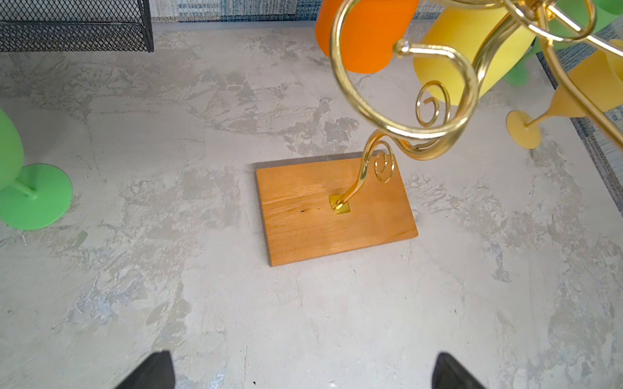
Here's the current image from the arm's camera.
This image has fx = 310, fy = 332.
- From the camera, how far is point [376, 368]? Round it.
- 39 centimeters
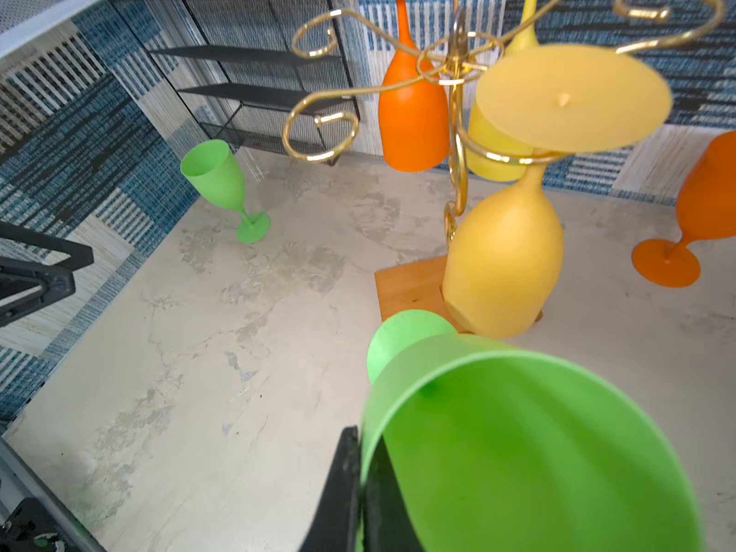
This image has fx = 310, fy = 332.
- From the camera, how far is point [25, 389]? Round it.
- 58 centimeters
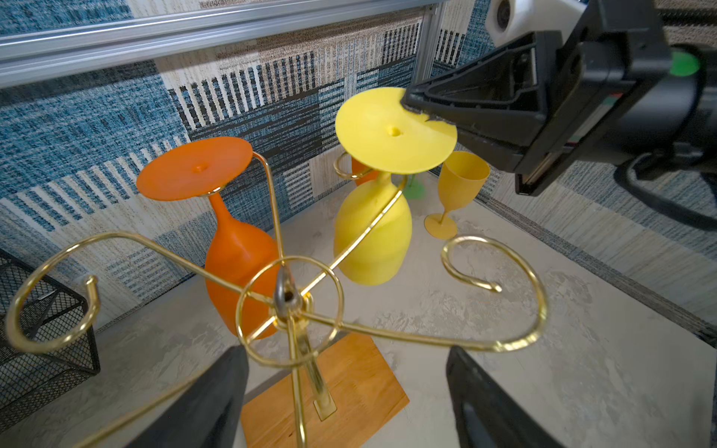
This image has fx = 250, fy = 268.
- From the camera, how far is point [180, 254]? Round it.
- 49 centimeters
